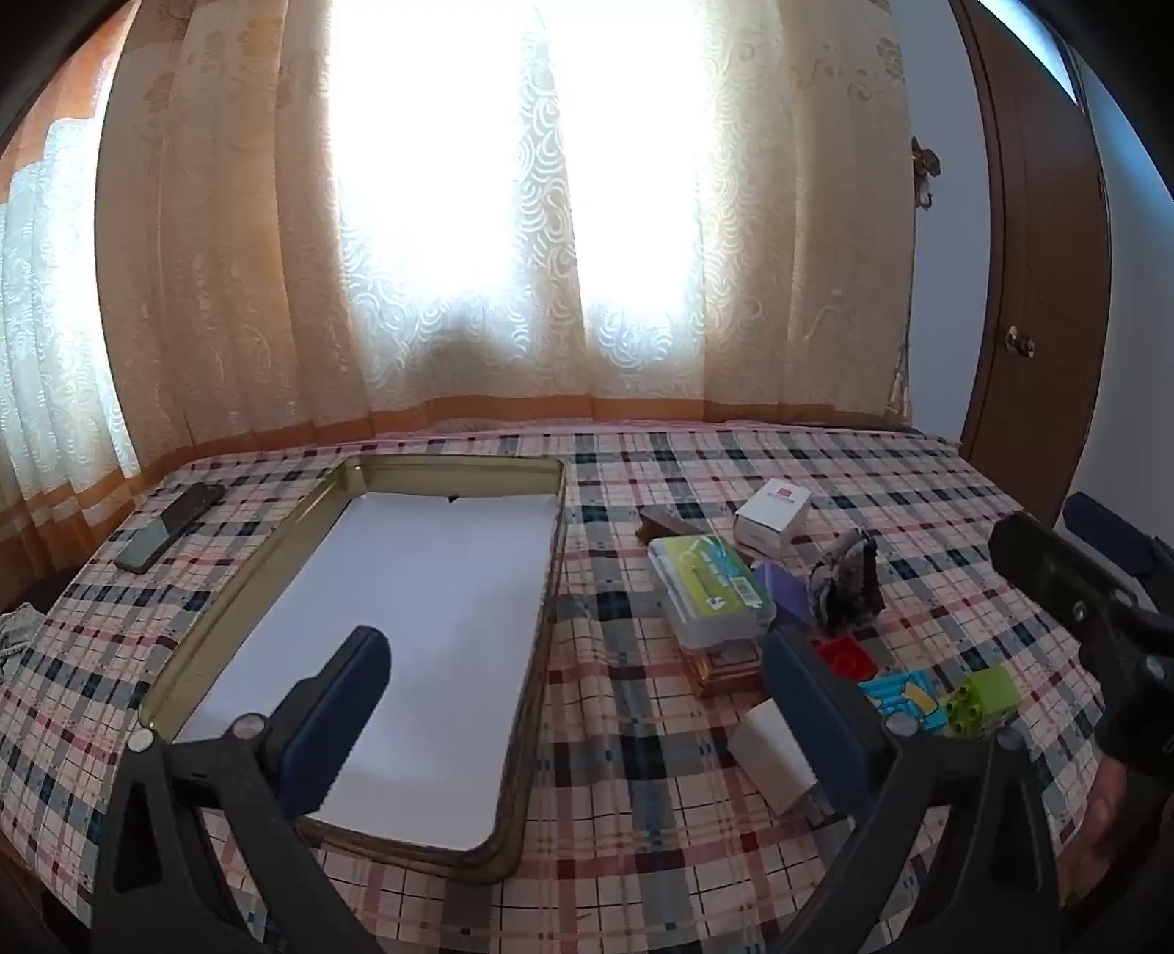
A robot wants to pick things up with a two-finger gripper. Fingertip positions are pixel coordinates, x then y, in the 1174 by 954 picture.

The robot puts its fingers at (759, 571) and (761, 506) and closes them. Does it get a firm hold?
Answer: No

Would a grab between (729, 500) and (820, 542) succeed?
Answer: Yes

